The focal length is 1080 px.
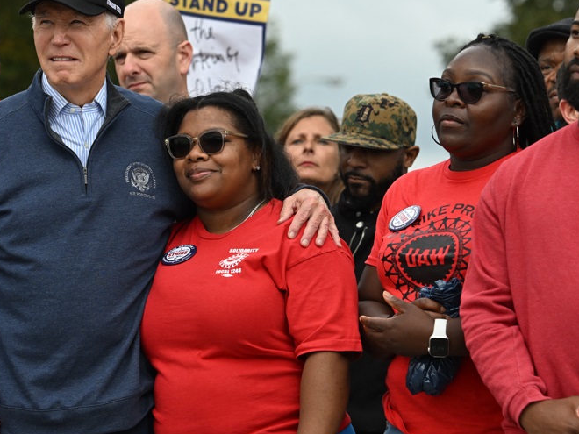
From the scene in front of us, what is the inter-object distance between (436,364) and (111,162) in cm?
145

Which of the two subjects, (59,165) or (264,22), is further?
(264,22)

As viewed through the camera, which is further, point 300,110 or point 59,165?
point 300,110

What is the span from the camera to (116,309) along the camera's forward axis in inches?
159

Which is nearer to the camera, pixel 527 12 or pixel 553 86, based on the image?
pixel 553 86

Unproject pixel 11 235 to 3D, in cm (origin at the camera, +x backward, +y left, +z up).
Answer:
(-404, 105, -7)

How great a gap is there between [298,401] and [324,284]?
0.44 metres

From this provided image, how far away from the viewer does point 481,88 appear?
4.11 m

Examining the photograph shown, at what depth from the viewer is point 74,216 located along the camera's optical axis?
405cm

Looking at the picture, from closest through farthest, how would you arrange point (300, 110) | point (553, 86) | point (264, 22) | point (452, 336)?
point (452, 336) → point (553, 86) → point (300, 110) → point (264, 22)

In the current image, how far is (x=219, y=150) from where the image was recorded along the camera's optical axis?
4161 mm

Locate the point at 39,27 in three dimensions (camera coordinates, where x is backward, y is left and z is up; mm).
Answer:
(-4286, 998, 758)

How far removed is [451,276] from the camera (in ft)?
13.2

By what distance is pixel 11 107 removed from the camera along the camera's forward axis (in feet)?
13.9

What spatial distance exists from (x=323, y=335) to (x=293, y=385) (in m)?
0.23

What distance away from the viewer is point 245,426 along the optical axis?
12.9 ft

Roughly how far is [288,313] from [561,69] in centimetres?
129

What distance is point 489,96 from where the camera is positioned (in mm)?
4127

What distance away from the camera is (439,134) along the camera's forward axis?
416 cm

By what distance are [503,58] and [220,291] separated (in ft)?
4.63

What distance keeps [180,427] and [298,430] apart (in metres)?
0.44

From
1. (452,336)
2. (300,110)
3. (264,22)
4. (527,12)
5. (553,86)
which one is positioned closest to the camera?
(452,336)

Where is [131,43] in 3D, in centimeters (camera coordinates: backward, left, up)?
(-611, 90, 99)
